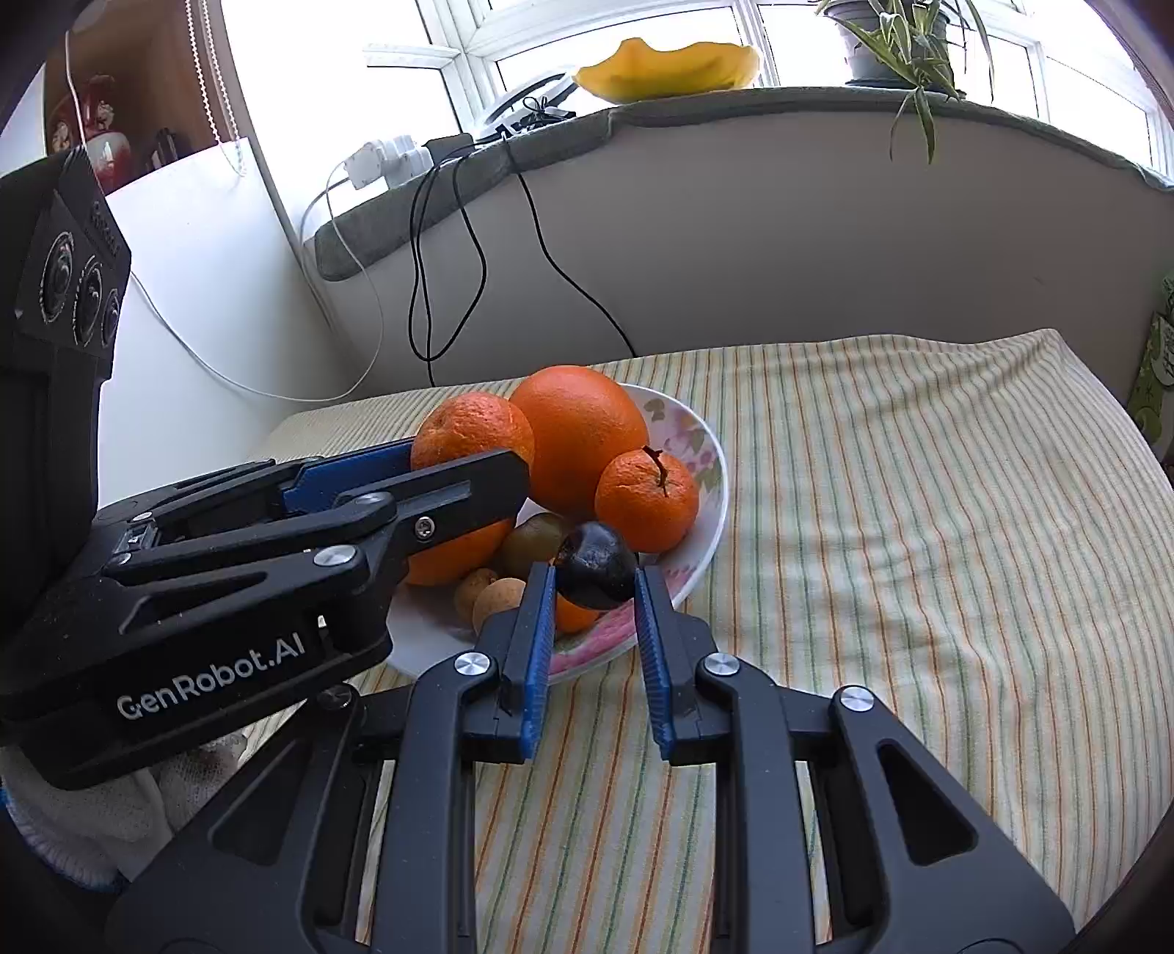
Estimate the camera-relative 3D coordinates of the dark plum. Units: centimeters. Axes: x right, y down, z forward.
(0.2, 2.7, 11.6)

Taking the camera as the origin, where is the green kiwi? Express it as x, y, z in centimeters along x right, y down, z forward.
(-2.0, 3.1, 17.2)

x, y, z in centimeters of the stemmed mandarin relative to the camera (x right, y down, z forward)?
(1.9, 1.2, 14.8)

